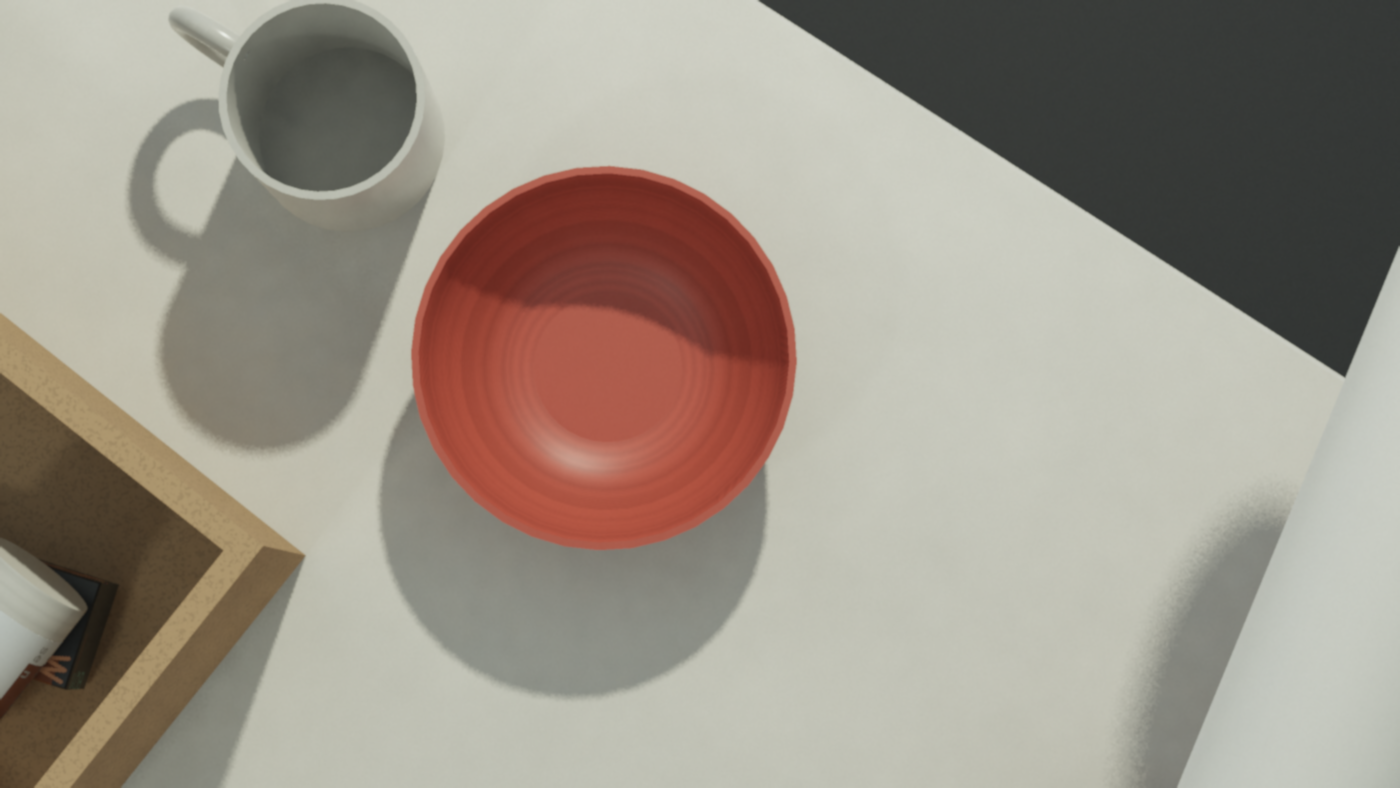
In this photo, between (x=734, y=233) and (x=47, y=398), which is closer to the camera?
(x=47, y=398)

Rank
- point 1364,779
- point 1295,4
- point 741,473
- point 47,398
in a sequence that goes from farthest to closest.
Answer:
point 1295,4, point 741,473, point 47,398, point 1364,779

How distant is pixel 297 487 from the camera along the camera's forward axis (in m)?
1.230

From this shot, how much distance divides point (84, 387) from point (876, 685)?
13.20 inches

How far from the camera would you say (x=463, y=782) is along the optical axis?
122.0cm

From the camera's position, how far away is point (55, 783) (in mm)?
1101

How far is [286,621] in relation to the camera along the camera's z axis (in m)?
1.225

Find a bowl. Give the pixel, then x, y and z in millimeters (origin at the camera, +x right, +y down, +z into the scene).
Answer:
(603,357), at (-39, -15, 1230)

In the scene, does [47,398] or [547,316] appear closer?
[47,398]

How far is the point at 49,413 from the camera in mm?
1229

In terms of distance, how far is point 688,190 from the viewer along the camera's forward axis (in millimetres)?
1186

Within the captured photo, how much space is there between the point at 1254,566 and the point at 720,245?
25.2 cm

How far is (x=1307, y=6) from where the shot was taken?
85.66 inches

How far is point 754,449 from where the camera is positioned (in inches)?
46.90

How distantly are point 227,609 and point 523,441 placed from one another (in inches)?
5.82

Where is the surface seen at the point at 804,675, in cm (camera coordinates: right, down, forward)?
(4.2, 11.3, 122.3)

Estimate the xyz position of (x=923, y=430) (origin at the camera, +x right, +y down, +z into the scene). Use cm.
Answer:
(9.0, 1.5, 123.1)

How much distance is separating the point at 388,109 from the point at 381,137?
12mm
